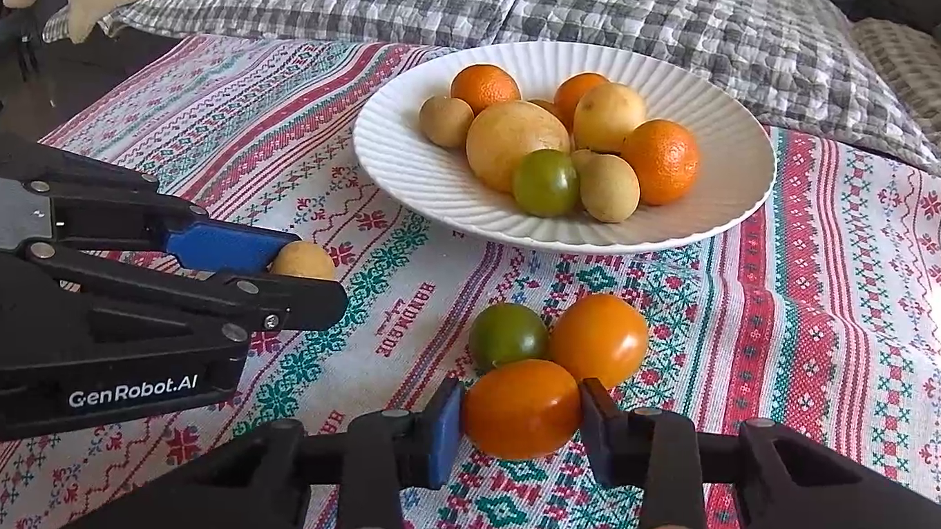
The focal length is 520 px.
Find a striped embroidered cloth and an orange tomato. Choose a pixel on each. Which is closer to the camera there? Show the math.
Striped embroidered cloth: at (841, 318), depth ≈ 19.4 cm
Orange tomato: at (522, 411), depth ≈ 13.0 cm
Comparison: 13.0 < 19.4
Closer to the camera: orange tomato
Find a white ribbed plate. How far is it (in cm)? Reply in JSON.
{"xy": [434, 180], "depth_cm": 22.8}
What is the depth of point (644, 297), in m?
0.203
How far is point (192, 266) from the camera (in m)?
0.151
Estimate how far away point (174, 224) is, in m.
0.141
